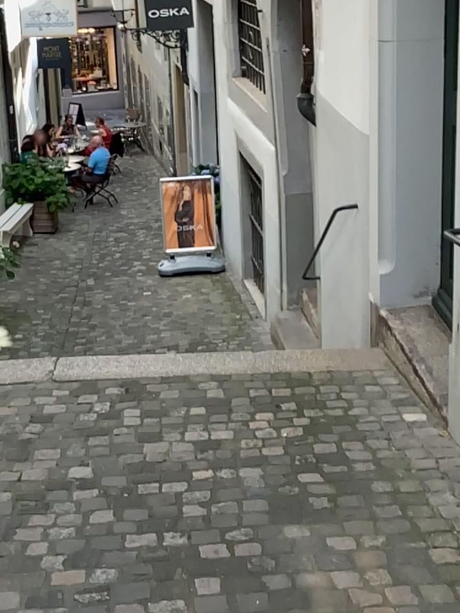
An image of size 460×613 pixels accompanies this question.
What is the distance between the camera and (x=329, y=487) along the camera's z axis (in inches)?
143

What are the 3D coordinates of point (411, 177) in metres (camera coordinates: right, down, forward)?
(0.87, -0.62, 4.94)

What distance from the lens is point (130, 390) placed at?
474cm

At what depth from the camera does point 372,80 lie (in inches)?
192

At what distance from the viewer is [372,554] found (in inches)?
124

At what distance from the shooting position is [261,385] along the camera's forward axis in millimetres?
4749

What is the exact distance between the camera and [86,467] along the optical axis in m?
3.87

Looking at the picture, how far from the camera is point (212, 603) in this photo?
114 inches

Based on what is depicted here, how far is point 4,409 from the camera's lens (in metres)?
4.56

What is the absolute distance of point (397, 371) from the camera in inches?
192
